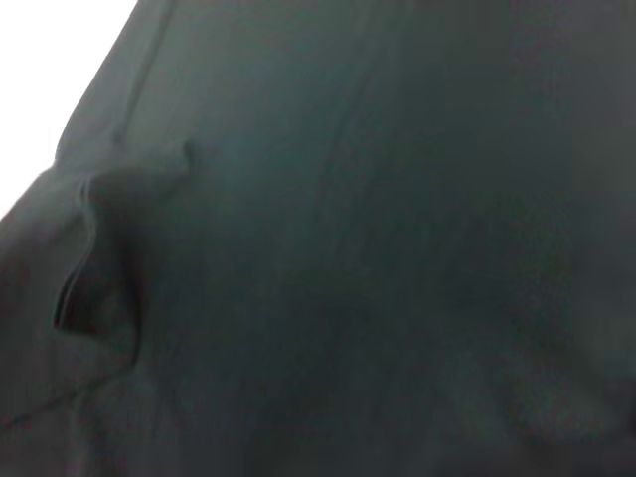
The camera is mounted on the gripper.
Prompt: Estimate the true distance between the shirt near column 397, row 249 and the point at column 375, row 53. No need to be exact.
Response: Roughly 13 cm

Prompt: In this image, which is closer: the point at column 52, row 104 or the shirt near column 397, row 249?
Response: The shirt near column 397, row 249

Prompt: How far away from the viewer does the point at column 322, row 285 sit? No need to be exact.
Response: Roughly 31 cm

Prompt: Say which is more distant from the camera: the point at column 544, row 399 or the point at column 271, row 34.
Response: The point at column 271, row 34

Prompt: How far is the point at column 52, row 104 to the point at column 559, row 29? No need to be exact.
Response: Roughly 37 cm

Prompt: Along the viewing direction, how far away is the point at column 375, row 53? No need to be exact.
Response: Roughly 36 cm

